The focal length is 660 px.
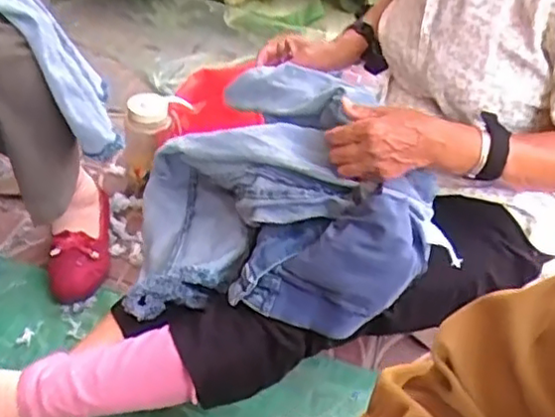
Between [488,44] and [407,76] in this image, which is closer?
[488,44]

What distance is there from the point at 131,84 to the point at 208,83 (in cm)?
26.3

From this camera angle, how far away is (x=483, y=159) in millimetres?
702

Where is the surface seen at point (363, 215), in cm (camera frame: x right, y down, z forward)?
(8.8, 0.8, 67.1)

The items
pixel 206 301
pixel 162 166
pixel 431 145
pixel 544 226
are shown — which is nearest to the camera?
pixel 431 145

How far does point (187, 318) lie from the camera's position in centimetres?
75.5

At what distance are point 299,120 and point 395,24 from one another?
17.2cm

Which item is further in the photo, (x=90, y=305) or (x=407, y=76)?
(x=90, y=305)

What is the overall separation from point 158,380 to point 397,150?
1.163 feet

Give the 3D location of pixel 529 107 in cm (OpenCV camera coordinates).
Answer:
(28.4, -11.3, 73.9)

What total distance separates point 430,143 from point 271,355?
0.290 metres

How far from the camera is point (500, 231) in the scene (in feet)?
2.600

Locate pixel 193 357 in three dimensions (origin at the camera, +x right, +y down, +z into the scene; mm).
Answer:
(-94, 167, 745)

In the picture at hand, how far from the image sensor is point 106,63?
4.705 feet

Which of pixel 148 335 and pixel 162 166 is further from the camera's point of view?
pixel 162 166

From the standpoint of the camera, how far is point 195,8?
4.893ft

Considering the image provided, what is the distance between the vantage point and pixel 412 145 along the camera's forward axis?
0.696 metres

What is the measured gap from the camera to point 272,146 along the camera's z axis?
76.5 centimetres

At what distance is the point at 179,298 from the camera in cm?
78.0

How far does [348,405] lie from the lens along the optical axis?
0.916 metres

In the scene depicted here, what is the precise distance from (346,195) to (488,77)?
202mm

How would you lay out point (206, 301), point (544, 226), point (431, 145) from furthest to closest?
point (544, 226), point (206, 301), point (431, 145)

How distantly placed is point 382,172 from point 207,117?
44.0 cm
